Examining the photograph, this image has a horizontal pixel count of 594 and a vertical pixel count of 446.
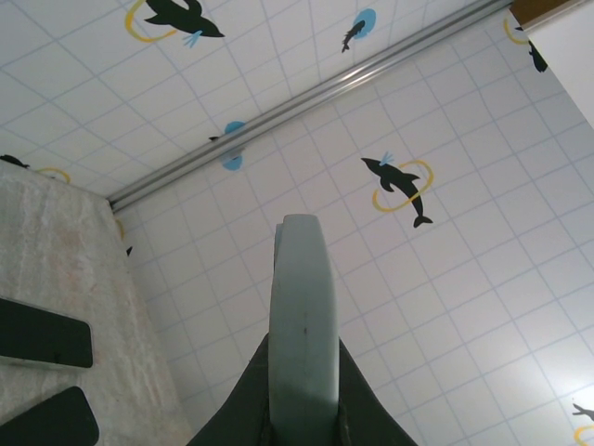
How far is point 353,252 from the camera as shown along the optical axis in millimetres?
736

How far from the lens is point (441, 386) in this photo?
67.5 centimetres

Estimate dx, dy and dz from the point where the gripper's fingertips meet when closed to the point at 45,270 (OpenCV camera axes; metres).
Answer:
(-0.352, 0.032, 0.410)

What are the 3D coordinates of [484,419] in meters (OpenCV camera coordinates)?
(0.343, 0.355, 0.656)

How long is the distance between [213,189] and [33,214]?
1.120ft

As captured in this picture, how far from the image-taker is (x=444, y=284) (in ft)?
2.303

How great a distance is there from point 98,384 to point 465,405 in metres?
0.618

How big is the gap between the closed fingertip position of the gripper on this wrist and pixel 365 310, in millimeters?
648

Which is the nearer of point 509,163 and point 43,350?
point 43,350

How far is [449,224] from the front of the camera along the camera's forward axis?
28.25 inches

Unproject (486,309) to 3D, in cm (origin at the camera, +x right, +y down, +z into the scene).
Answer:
(36.2, 16.1, 68.5)

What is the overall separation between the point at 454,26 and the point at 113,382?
90.2 centimetres

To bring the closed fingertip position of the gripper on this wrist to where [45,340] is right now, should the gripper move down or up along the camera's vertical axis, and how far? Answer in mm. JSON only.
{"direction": "down", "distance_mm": 107}

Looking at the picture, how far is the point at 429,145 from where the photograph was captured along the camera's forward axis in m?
0.746

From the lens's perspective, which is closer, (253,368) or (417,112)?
(253,368)

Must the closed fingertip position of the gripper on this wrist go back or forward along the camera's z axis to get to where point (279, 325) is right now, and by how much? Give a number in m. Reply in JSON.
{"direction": "back", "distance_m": 0.027}

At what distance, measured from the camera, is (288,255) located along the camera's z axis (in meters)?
0.080

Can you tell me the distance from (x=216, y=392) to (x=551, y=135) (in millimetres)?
843

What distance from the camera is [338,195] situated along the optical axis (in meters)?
0.757

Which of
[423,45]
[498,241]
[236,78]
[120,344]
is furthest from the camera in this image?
[423,45]

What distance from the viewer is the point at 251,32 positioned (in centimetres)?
55.5

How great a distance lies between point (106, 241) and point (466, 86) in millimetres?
783

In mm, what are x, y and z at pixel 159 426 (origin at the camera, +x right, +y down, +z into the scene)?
(-218, 319, 573)

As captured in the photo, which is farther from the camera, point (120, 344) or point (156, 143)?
point (156, 143)

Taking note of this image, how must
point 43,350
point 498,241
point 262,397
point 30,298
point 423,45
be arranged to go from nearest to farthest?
point 262,397, point 43,350, point 30,298, point 498,241, point 423,45

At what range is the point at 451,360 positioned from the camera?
2.229 feet

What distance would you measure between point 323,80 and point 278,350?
0.771m
